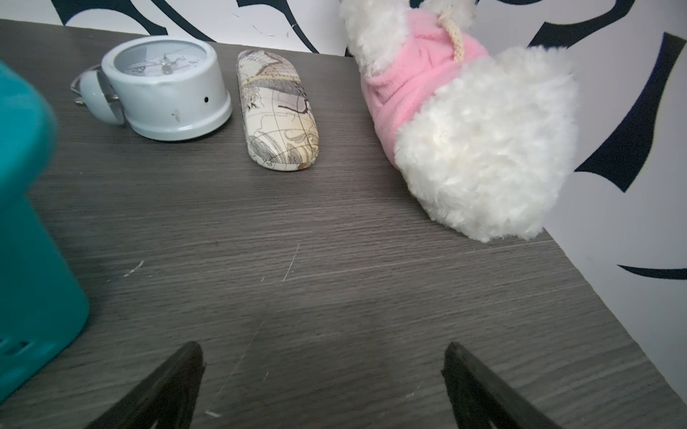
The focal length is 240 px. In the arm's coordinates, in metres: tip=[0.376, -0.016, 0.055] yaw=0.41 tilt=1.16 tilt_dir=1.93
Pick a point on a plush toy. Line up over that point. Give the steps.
Plush toy: at (464, 130)
Going straight down, the gripper lands at: (321, 372)
Error right in the picture ≈ 0.072 m
Error up in the picture ≈ 0.105 m
Picture right, in the arm's axes = (cos(yaw), sin(yaw)) = (cos(0.41), sin(0.41)) = (0.917, 0.399)
Picture up, in the arm's axes = (-sin(yaw), cos(yaw)) = (-0.399, 0.917)
Move = error right · picture right + error up · picture up = 0.072 · (0.917, 0.399) + 0.105 · (-0.399, 0.917) = (0.024, 0.125) m
New position = tip + move = (0.376, -0.016) + (0.024, 0.125) = (0.400, 0.109) m
Length of the move = √(0.024² + 0.125²) = 0.127 m
Lined up before the move (within 0.02 m)? 0.127 ≥ 0.02, so no
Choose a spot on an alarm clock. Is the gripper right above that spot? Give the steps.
Alarm clock: at (167, 85)
Going straight down, the gripper lands at: (321, 372)
Error right in the picture ≈ -0.123 m
Error up in the picture ≈ 0.156 m
Picture right, in the arm's axes = (cos(yaw), sin(yaw)) = (cos(0.41), sin(0.41)) = (0.917, 0.399)
Picture up, in the arm's axes = (-sin(yaw), cos(yaw)) = (-0.399, 0.917)
Move = error right · picture right + error up · picture up = -0.123 · (0.917, 0.399) + 0.156 · (-0.399, 0.917) = (-0.175, 0.094) m
New position = tip + move = (0.376, -0.016) + (-0.175, 0.094) = (0.201, 0.078) m
Length of the move = √((-0.175)² + 0.094²) = 0.199 m
Lined up (within 0.02 m)? 0.199 ≥ 0.02, so no
